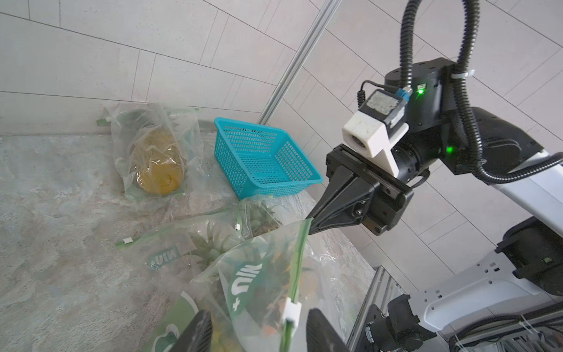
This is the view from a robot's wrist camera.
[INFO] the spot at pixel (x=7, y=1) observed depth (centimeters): 30.4
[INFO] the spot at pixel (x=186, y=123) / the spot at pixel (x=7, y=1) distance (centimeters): 30.0
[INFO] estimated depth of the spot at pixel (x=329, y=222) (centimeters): 27.3
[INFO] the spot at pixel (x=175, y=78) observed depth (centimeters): 56.8
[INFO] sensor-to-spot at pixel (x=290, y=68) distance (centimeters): 86.9
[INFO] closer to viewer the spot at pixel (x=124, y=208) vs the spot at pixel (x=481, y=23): spot at pixel (x=124, y=208)
